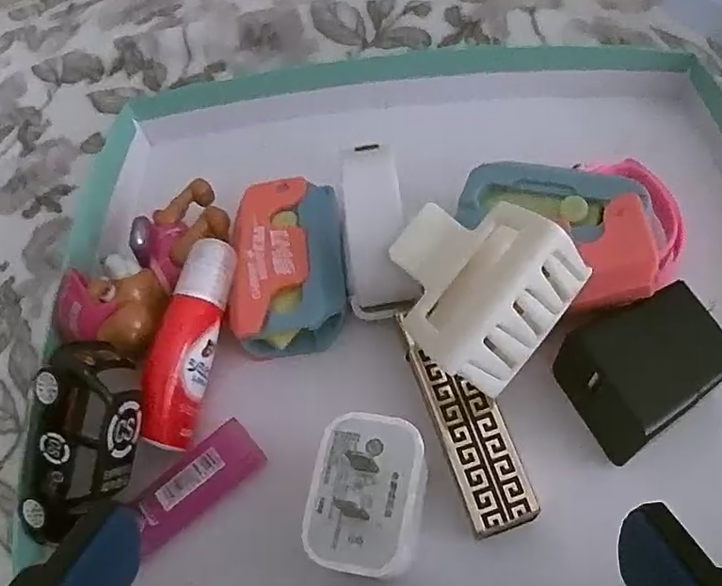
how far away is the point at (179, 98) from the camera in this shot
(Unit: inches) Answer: 10.5
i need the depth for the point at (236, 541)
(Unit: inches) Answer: 7.0
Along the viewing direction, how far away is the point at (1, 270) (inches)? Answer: 10.4
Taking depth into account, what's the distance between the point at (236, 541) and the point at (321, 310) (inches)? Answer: 3.3
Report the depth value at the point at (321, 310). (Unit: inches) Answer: 7.7
